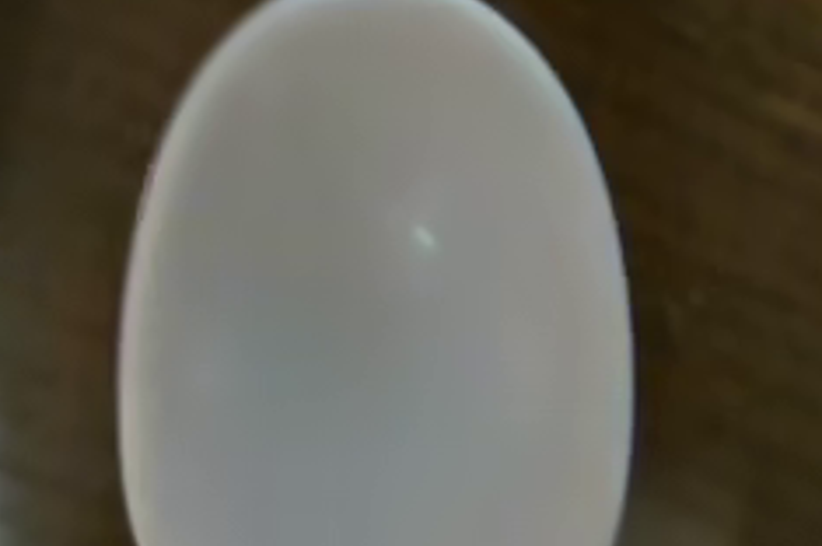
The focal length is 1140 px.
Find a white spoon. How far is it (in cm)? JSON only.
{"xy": [376, 292], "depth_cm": 6.6}
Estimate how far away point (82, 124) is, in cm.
7.4
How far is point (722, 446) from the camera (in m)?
0.083
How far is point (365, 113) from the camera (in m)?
0.061
